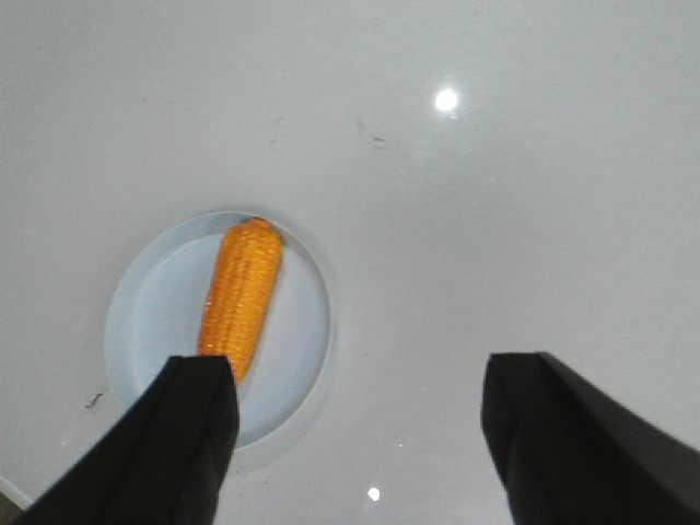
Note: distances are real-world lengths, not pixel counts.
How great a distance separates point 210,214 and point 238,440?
176mm

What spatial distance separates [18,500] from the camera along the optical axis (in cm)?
43.0

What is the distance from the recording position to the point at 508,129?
42.9cm

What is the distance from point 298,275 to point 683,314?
10.96 inches

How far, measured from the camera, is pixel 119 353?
43.2 cm

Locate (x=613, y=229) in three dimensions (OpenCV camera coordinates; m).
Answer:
(0.195, -0.015, 0.398)

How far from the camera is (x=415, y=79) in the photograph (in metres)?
0.453

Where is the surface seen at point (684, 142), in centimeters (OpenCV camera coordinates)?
(25.0, -8.0, 40.3)

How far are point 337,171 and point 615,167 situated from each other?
213 millimetres

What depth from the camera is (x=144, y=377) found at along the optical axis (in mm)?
431

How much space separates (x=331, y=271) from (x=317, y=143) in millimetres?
111

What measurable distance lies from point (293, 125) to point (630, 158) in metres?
0.267

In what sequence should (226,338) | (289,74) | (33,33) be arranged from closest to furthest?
(226,338) → (289,74) → (33,33)

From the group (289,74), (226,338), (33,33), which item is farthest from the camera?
(33,33)

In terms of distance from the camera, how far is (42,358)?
0.453 meters

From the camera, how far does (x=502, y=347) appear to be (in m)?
0.392

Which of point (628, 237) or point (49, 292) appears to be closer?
point (628, 237)

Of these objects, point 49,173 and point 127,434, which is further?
point 49,173

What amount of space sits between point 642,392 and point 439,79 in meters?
0.280

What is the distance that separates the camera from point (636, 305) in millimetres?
383

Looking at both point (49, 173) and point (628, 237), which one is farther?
point (49, 173)

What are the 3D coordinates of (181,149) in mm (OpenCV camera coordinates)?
(-146, -89, 476)

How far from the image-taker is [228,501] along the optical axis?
1.316ft
